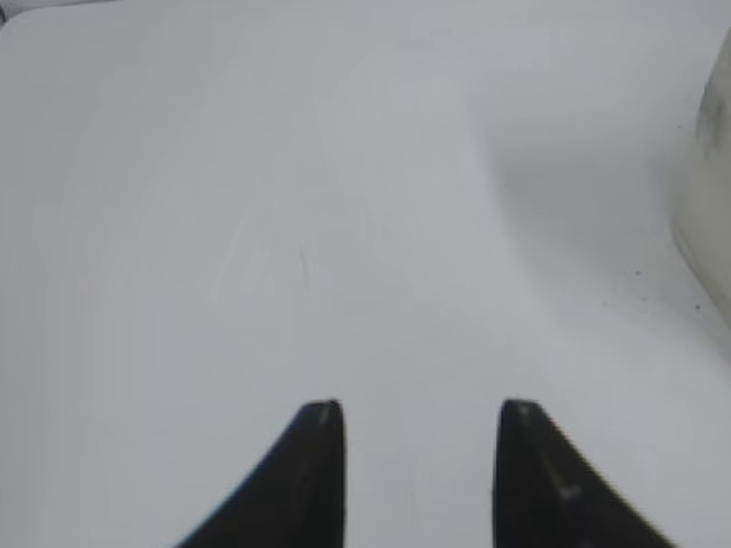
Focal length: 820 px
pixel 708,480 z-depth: 37.9 cm
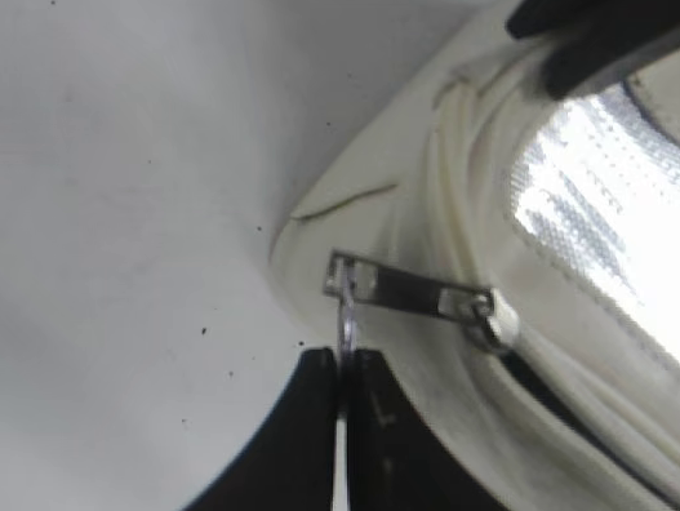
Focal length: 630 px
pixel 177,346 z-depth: 23.1 cm
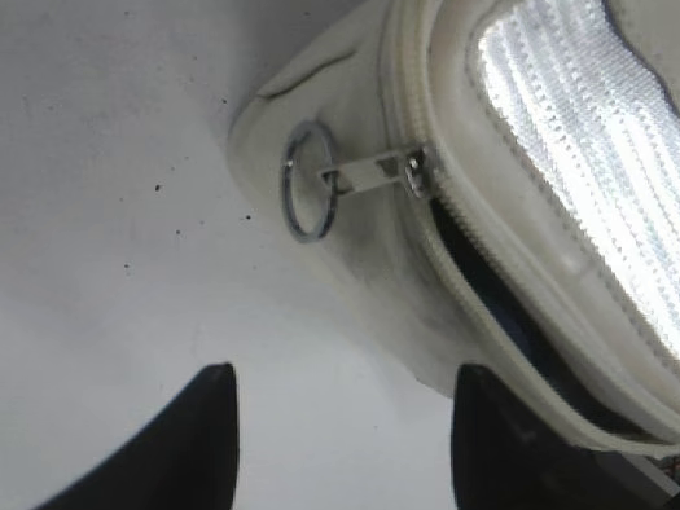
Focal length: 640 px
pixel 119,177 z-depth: 23.2 cm
